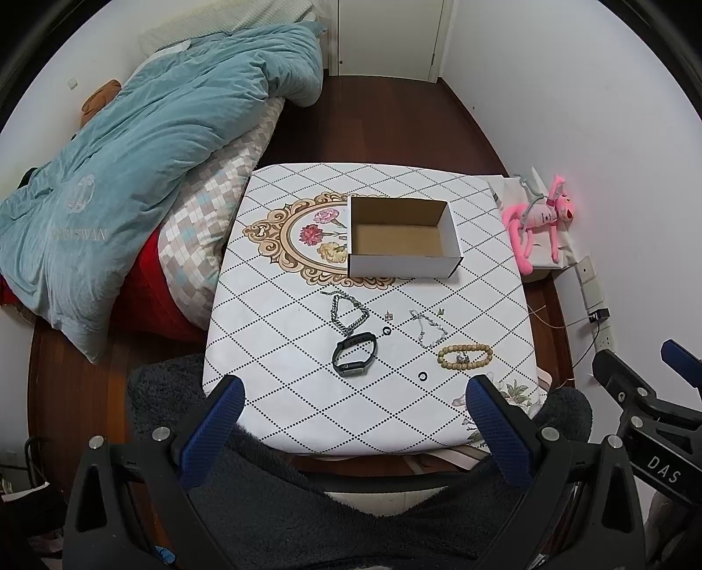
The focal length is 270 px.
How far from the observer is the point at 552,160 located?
2.518ft

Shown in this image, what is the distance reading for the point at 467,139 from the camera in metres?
1.375

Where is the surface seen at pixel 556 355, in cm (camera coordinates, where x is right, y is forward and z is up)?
(81.4, 84.1, -23.2)

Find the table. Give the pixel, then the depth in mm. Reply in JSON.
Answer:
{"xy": [307, 395], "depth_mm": 375}

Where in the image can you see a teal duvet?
(132,154)

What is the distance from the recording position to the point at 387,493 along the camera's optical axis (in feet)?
1.098

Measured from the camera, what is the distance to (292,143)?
4.165ft

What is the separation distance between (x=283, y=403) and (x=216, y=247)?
33.7 cm

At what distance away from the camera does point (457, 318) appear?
16.92 inches

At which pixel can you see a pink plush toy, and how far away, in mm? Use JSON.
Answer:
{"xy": [542, 219], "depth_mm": 781}

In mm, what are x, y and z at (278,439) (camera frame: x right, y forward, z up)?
(-109, 345, -207)

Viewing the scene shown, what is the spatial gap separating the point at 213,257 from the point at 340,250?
257mm

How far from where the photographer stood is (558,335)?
0.839 m

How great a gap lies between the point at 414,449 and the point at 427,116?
6.114 feet

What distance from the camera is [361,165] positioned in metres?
0.567

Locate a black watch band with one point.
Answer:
[356,354]

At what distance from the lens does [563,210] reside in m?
0.700

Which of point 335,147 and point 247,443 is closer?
point 247,443

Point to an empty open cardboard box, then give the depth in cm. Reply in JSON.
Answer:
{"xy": [402, 239], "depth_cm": 48.4}

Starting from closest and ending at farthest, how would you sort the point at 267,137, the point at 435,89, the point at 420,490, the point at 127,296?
the point at 420,490, the point at 127,296, the point at 267,137, the point at 435,89

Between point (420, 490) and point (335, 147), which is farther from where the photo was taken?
point (335, 147)

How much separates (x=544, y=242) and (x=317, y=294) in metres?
0.892

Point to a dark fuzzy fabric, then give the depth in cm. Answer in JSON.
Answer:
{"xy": [329, 518], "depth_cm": 25.8}
